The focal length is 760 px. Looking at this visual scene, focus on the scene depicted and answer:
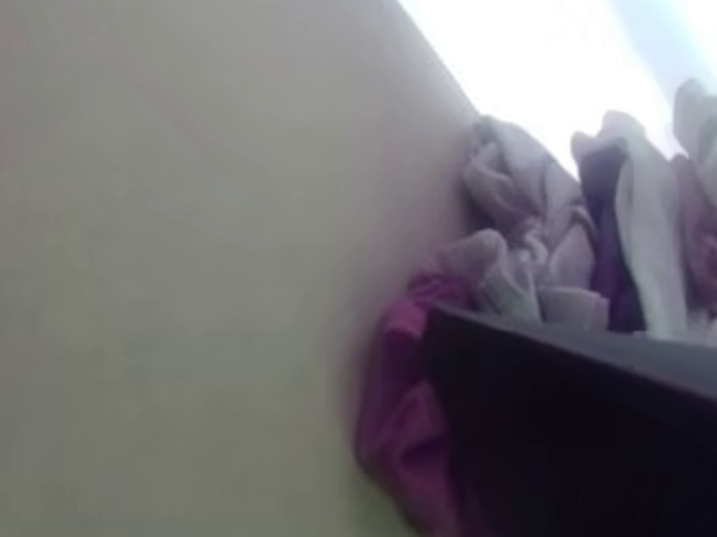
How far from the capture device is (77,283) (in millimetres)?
197

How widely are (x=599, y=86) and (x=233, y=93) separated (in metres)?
0.45

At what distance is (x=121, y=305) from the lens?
8.15 inches

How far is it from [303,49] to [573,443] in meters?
0.32

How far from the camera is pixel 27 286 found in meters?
0.18

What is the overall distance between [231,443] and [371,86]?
25.4 cm

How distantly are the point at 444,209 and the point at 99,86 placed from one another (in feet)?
0.76

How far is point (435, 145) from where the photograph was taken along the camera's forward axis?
45.4cm

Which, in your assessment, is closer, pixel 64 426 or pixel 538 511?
pixel 538 511

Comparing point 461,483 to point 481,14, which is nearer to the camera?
point 461,483

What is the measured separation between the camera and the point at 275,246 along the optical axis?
0.28 m

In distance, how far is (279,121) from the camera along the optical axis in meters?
0.32

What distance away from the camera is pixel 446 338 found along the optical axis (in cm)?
11.0

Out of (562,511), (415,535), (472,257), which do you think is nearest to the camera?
(562,511)

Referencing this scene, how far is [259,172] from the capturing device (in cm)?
29.2

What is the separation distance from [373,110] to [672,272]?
0.591 ft

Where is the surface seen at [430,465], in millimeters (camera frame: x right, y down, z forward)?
(28, 72, 271)

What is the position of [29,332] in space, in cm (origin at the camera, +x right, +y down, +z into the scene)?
(-8.2, 1.8, 17.8)

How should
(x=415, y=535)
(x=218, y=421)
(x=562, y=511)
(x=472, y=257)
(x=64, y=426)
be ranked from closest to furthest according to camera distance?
(x=562, y=511)
(x=64, y=426)
(x=218, y=421)
(x=415, y=535)
(x=472, y=257)

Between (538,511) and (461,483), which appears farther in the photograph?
(461,483)

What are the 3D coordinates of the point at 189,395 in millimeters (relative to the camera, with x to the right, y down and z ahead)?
(-48, 38, 216)

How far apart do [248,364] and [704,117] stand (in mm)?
335

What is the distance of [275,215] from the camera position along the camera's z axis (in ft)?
0.94
